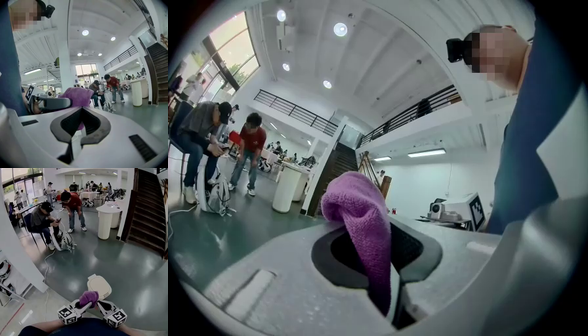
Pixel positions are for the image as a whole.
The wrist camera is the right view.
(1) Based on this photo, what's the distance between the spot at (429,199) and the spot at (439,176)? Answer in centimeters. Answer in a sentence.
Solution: From the spot at (429,199) to the spot at (439,176) it is 70cm.
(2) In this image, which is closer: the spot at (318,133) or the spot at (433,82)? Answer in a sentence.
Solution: Of the spot at (318,133) and the spot at (433,82), nearest the camera position is the spot at (433,82).
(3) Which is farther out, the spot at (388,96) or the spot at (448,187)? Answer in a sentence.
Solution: Checking the spot at (388,96) against the spot at (448,187), the farther from the camera turns out to be the spot at (388,96).
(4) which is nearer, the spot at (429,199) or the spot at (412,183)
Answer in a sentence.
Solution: Weighing the spot at (429,199) against the spot at (412,183) for camera distance, the nearer is the spot at (429,199).
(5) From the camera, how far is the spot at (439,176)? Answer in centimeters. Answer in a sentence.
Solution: The z-distance from the camera to the spot at (439,176) is 250cm.
